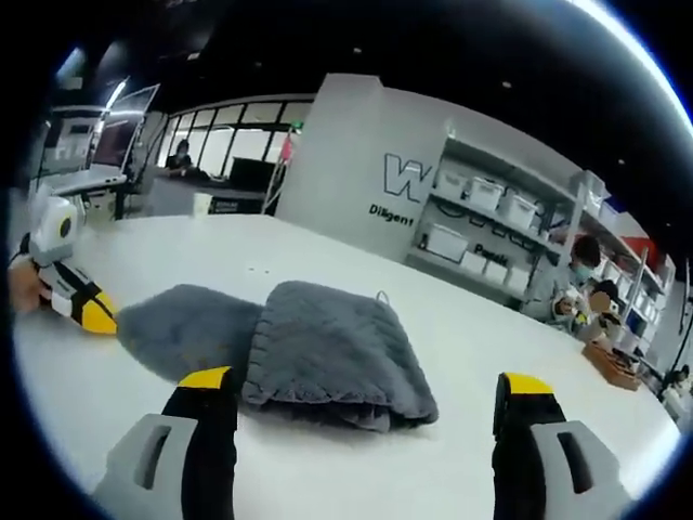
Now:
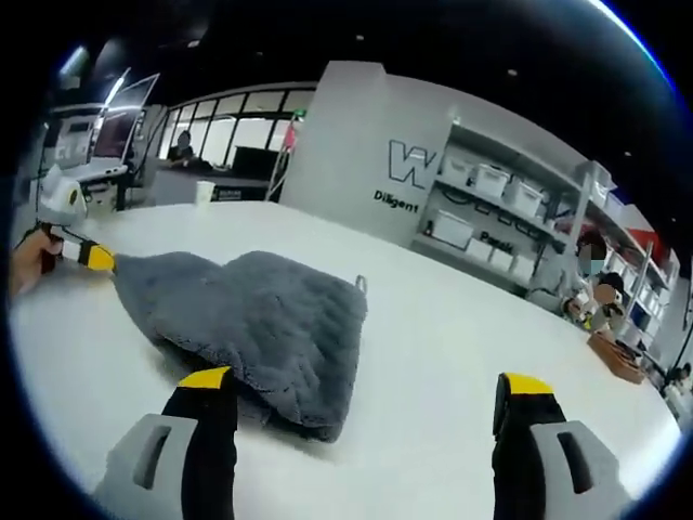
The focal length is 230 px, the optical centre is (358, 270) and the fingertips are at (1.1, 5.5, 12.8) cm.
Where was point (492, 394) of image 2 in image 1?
[491, 397]
